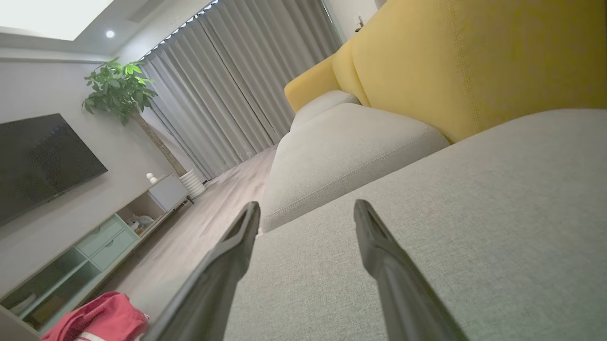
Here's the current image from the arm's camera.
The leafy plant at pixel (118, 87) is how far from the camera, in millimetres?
2701 mm
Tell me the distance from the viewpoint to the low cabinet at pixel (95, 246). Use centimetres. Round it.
181 cm
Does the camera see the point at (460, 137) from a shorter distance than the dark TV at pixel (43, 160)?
yep
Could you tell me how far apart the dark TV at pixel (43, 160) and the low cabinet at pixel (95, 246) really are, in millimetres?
923 mm
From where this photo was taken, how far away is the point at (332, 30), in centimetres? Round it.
310 cm
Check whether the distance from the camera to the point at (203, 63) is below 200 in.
yep
